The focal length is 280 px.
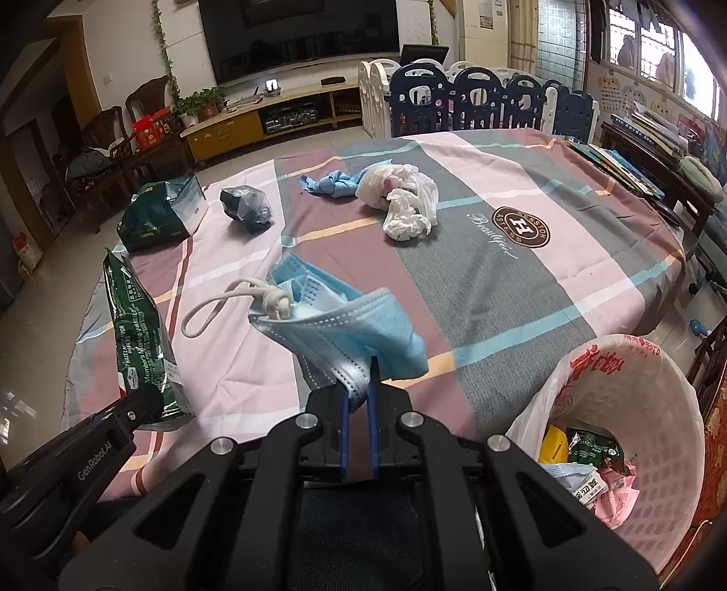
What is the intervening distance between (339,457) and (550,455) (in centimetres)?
29.1

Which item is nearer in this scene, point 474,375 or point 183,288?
point 474,375

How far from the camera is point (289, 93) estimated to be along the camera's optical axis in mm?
1794

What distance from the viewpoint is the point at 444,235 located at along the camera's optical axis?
12.03 inches

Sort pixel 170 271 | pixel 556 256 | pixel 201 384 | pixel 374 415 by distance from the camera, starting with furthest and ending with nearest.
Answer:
pixel 170 271
pixel 556 256
pixel 201 384
pixel 374 415

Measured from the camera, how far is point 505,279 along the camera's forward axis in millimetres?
254

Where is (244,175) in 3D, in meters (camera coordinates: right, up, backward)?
(-0.227, 0.235, -0.482)

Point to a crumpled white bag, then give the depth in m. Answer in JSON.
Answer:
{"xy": [405, 200], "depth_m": 0.291}

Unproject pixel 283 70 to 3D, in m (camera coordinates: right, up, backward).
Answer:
(-0.665, 1.959, -1.783)

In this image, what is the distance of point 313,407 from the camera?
86 mm

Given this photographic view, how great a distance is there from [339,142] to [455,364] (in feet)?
6.556

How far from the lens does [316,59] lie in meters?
1.778

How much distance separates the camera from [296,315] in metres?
0.107

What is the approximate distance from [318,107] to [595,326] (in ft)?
7.675

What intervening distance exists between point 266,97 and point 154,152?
3.318 feet

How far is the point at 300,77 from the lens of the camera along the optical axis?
1.887 metres

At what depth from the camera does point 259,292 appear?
0.114 meters

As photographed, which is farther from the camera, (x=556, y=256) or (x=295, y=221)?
(x=295, y=221)
